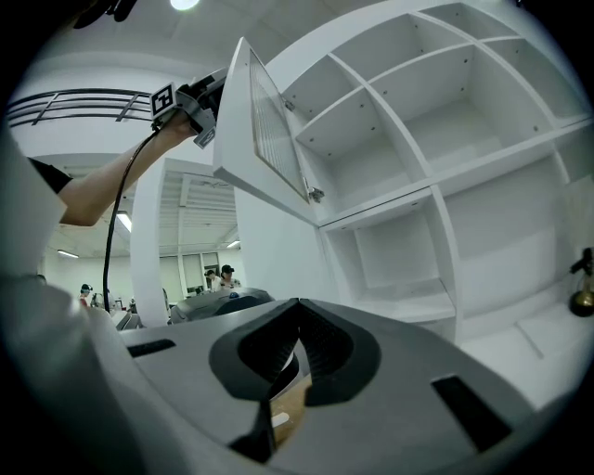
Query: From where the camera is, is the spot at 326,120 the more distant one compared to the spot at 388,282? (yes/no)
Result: No
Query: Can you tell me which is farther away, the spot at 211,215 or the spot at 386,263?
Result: The spot at 211,215
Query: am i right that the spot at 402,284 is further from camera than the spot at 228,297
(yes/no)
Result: No
